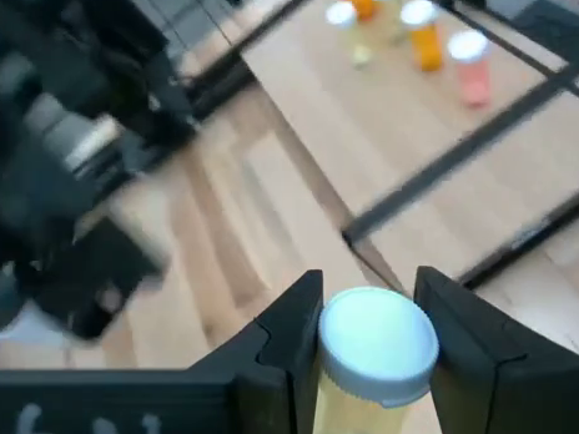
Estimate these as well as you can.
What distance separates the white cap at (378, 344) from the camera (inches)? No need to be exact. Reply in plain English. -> The depth of the white cap at (378, 344) is 3 in.
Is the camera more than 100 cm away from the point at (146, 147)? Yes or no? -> no
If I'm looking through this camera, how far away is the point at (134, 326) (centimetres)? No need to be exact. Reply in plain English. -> From where the picture was taken, the point at (134, 326) is about 48 cm away.
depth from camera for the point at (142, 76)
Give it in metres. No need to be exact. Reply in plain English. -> The point at (142, 76) appears at a camera distance of 0.53 m.
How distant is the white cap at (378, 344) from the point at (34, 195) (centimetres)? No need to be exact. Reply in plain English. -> The distance from the point at (34, 195) to the white cap at (378, 344) is 18 cm.
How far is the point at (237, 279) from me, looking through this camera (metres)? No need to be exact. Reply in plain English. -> The z-distance from the camera to the point at (237, 279) is 0.44 m.
